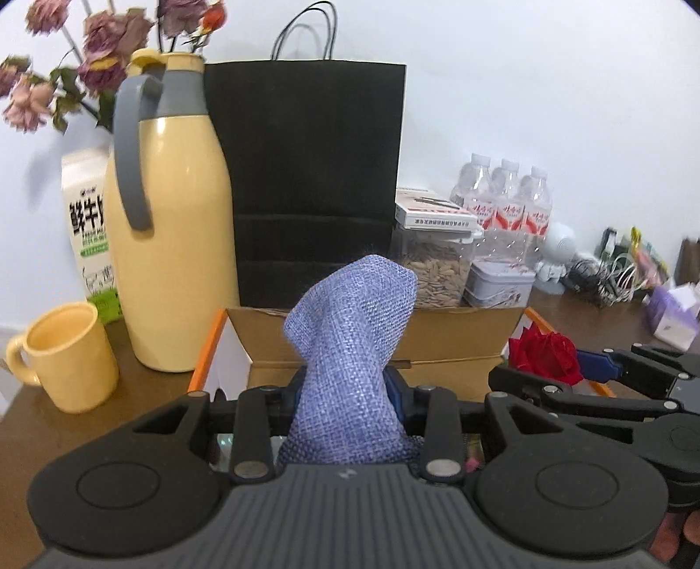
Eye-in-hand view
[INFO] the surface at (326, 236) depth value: 412 millimeters
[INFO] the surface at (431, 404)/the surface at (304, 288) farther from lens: the surface at (304, 288)
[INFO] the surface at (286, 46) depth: 389 millimeters
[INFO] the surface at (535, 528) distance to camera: 37 millimeters
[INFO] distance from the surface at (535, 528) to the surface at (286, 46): 545 millimeters
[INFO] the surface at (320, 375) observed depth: 107 millimeters
